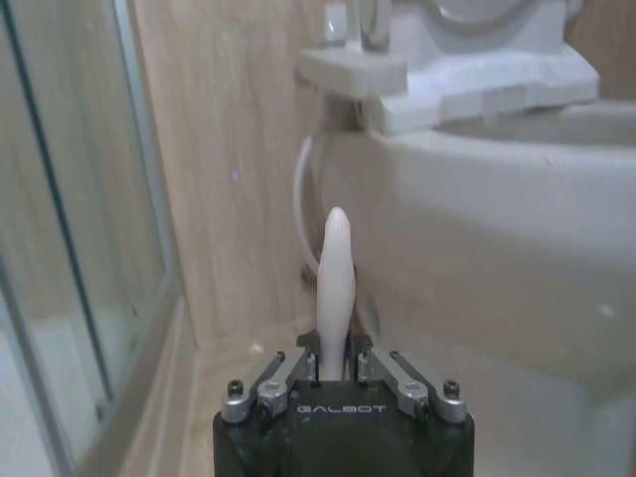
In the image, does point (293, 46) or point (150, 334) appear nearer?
point (150, 334)

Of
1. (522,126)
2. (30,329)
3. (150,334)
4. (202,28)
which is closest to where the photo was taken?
(30,329)

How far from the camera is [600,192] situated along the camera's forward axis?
0.792 ft

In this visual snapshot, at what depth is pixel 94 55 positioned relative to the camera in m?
0.536

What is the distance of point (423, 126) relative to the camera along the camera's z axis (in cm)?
47.3

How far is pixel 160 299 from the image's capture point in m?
0.671

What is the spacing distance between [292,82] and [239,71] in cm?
11.8

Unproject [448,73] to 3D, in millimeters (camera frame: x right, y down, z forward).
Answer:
(203, -196, 499)

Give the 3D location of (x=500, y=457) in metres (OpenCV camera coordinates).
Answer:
(0.220, 0.198, 0.384)

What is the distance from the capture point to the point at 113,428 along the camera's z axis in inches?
16.35

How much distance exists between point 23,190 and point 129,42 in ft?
1.280

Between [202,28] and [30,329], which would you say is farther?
[202,28]

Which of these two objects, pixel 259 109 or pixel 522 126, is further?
pixel 259 109

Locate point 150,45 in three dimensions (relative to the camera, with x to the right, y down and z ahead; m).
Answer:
(-0.343, -0.299, 0.655)

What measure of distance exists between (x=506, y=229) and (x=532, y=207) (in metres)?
0.028

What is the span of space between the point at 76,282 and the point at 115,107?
297 mm

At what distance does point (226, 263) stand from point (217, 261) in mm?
20

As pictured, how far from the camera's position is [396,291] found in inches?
18.39

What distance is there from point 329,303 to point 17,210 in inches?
13.15

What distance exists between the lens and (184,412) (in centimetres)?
62.6

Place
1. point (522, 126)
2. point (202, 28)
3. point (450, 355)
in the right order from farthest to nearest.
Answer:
1. point (202, 28)
2. point (522, 126)
3. point (450, 355)

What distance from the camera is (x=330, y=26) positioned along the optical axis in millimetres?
612

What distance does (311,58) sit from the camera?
18.86 inches
